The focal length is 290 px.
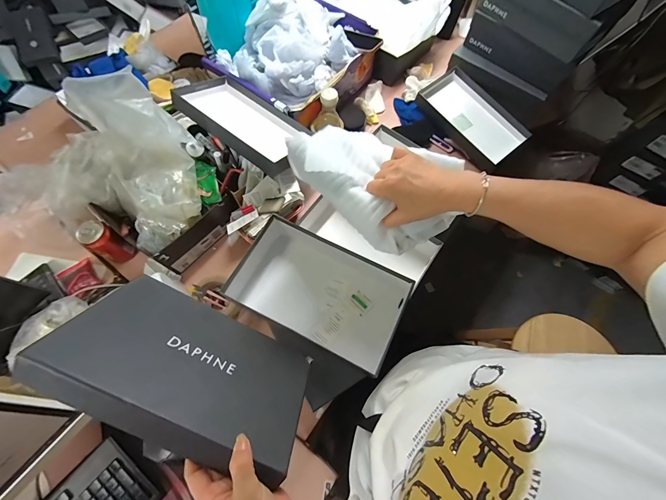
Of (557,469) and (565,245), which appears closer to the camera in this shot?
(557,469)

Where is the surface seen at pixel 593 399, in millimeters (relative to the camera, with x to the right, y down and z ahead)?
(179, 103, 200)

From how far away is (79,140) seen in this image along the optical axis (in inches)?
22.91

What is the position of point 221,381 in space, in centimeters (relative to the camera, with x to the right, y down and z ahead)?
(-14.2, 16.6, 36.8)

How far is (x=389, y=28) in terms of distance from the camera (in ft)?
2.799

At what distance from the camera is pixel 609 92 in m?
1.051

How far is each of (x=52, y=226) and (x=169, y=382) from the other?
58.1 centimetres

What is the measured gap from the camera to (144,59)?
2.505 ft

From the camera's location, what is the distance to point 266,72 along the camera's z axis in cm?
72.3

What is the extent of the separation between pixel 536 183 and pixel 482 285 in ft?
3.284

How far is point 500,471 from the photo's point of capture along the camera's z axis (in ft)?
0.684

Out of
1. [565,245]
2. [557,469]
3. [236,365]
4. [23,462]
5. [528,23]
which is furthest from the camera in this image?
[528,23]

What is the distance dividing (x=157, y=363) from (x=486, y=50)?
1067 millimetres

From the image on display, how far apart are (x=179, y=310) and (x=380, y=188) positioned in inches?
13.04

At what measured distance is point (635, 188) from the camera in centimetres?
100.9

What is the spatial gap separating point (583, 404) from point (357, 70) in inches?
34.68

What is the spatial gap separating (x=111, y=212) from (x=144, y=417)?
0.551 meters

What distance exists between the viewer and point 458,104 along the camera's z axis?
2.925 feet

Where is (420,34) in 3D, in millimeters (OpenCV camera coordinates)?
(247, -610, 821)

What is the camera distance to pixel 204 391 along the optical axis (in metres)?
0.348

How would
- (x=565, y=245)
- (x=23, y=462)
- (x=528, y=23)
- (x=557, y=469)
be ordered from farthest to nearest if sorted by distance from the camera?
(x=528, y=23) > (x=23, y=462) > (x=565, y=245) > (x=557, y=469)

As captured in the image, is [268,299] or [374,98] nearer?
[268,299]

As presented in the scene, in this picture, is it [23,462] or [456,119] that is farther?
[456,119]
